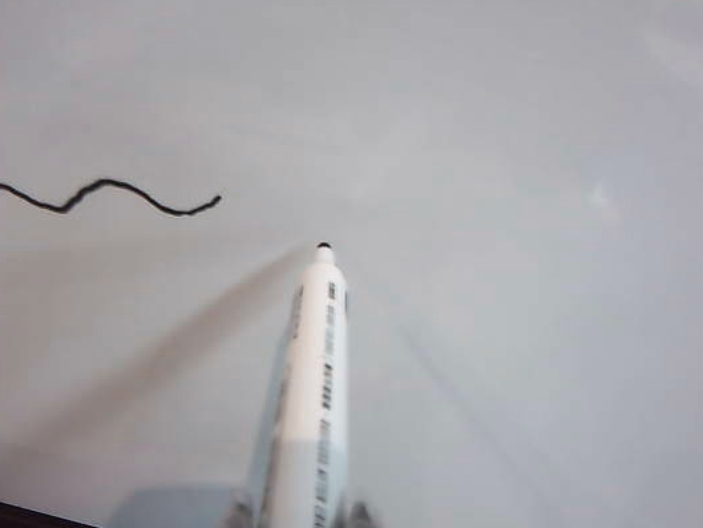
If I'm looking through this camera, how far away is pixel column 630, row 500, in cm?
24.4 centimeters
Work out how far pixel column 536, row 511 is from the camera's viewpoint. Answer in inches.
10.1 inches
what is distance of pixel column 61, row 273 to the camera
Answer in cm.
24.8 centimeters
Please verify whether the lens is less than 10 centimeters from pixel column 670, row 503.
No
